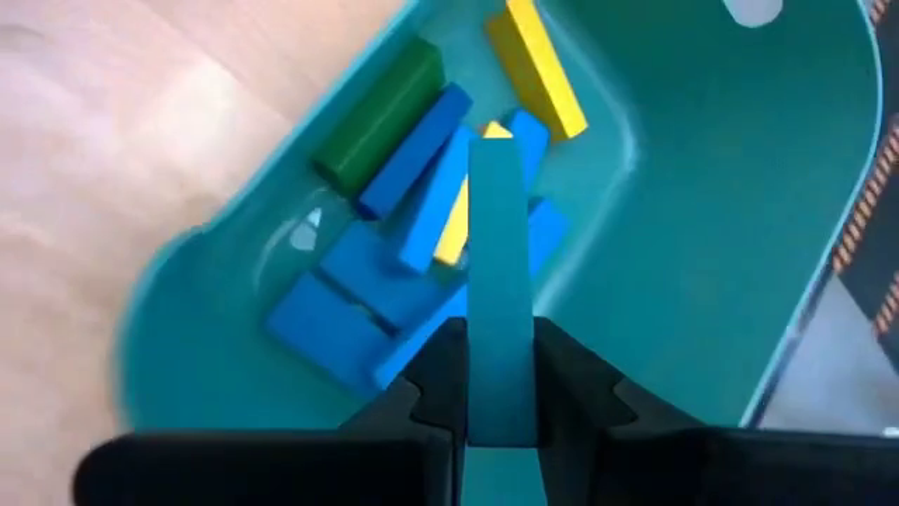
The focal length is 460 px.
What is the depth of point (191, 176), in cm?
19.2
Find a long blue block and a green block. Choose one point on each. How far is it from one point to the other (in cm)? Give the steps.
Long blue block: pixel (388, 187), depth ≈ 20.6 cm
Green block: pixel (357, 148), depth ≈ 19.4 cm
Offset in the image plane ≈ 1.9 cm
Depth offset = 20.6 − 19.4 = 1.2 cm
Straight-line distance = √(offset in the image plane² + depth offset²) = √(1.9² + 1.2²) = 2.2 cm
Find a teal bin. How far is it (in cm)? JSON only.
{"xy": [704, 183], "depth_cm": 25.0}
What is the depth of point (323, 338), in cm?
20.4
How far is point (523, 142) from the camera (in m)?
0.240
